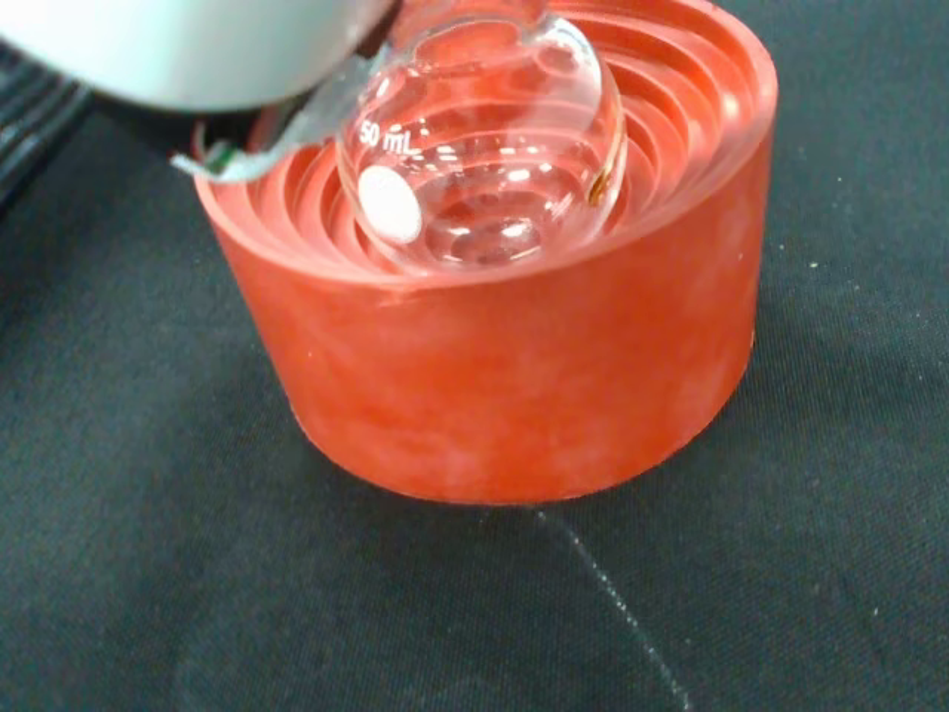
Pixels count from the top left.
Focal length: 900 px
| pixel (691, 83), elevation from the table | 4.1 centimetres |
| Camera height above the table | 12.1 centimetres |
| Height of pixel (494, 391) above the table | 2.5 centimetres |
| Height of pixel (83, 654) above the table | 0.0 centimetres |
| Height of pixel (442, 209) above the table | 3.9 centimetres |
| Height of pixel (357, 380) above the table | 2.6 centimetres |
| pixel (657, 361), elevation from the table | 2.1 centimetres |
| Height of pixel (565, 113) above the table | 4.8 centimetres |
